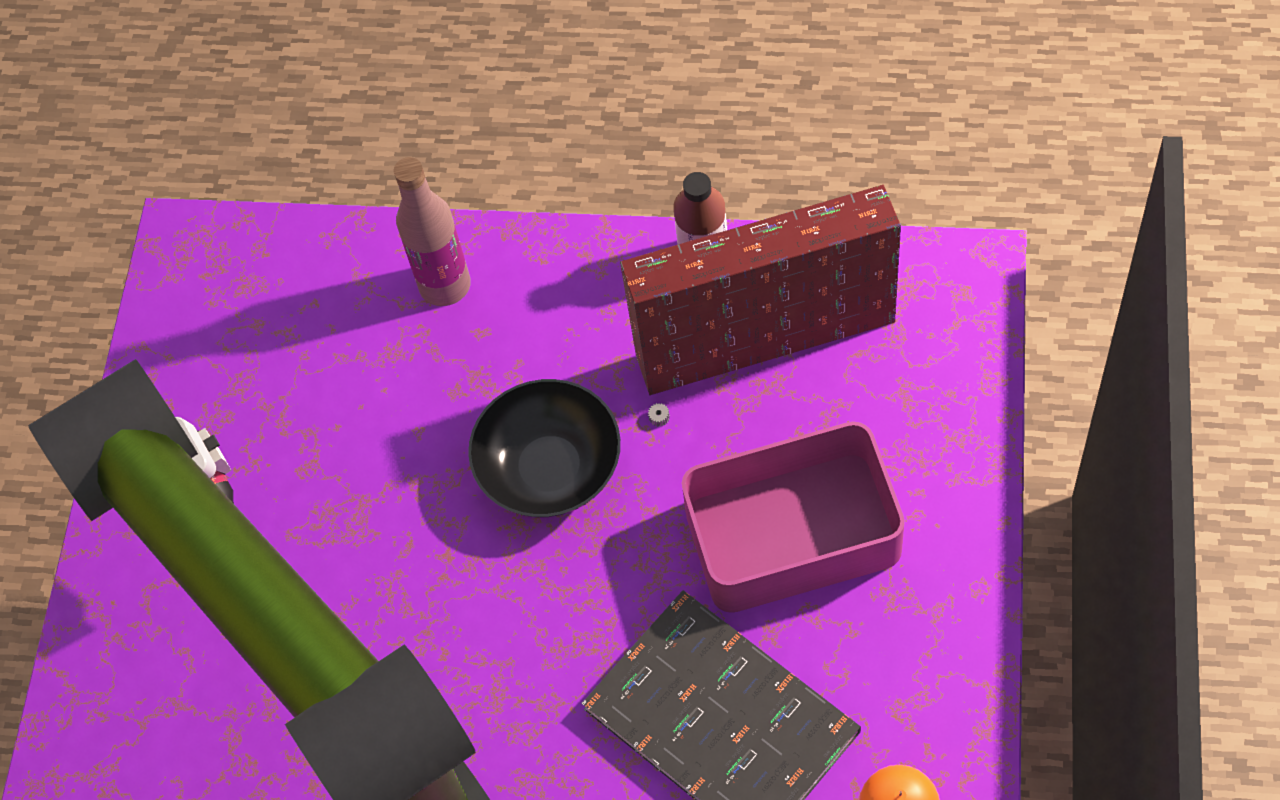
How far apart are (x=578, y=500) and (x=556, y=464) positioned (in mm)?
58

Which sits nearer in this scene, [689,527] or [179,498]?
[179,498]

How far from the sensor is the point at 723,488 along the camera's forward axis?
2.181 metres

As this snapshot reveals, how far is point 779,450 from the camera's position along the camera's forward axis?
2.138 metres

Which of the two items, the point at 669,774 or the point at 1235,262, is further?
the point at 1235,262

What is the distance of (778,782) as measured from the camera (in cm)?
202.0

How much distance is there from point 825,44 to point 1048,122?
0.381 meters

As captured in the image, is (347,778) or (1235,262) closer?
(347,778)

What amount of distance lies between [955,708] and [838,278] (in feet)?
1.494

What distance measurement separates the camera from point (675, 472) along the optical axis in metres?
2.205

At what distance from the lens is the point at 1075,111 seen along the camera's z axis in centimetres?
323.5

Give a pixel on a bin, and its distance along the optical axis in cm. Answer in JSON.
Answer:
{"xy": [793, 516], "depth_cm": 216.8}

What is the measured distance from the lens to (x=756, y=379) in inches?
88.55

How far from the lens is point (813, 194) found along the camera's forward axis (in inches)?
126.07

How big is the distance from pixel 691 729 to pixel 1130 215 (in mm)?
1426

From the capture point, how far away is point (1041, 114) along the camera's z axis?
3237 mm

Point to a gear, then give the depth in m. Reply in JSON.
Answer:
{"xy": [658, 415], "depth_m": 2.224}

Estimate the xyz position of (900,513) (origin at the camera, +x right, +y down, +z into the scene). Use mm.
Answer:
(262, 114, 2082)

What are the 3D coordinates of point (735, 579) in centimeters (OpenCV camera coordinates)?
(9.9, 18.6, 214.0)
